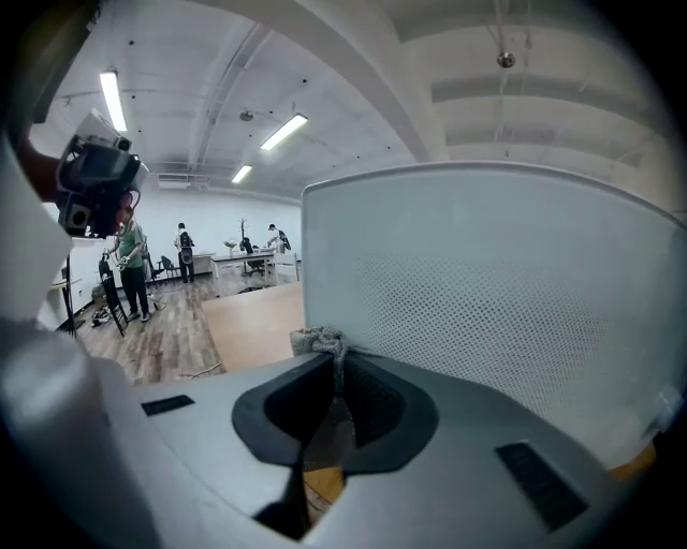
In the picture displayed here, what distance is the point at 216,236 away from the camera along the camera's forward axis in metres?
4.50

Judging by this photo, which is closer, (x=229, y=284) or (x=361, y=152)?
(x=229, y=284)

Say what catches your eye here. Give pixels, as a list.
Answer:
- small bunched grey cloth (320, 342)

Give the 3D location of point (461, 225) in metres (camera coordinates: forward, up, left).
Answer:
(0.065, 0.023, -0.054)

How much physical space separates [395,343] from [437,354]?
0.03 m

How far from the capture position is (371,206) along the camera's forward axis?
87 millimetres

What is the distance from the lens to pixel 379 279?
92mm

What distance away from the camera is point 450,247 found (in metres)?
0.07

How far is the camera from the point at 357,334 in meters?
0.10

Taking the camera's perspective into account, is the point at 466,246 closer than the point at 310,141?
Yes

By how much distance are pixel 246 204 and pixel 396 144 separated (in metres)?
5.20

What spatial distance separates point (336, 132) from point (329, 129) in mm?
218

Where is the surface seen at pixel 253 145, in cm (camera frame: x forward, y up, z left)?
(328.2, 337.4, 236.6)

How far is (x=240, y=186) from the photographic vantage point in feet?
15.20

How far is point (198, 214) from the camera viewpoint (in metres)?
3.99

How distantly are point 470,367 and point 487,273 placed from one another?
0.05 meters

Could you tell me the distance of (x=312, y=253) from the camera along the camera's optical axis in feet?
0.38

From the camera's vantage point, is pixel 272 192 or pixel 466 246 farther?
pixel 272 192
